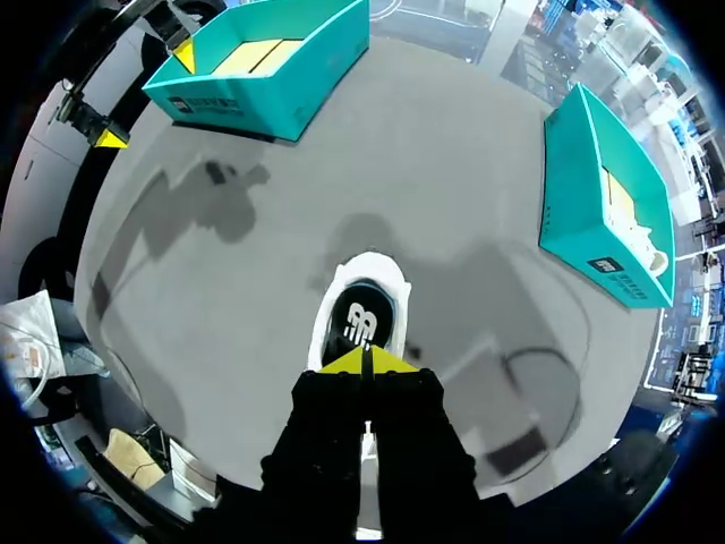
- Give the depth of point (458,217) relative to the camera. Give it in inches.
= 12.3
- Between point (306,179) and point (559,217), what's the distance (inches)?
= 14.7
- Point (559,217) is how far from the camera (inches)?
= 10.4
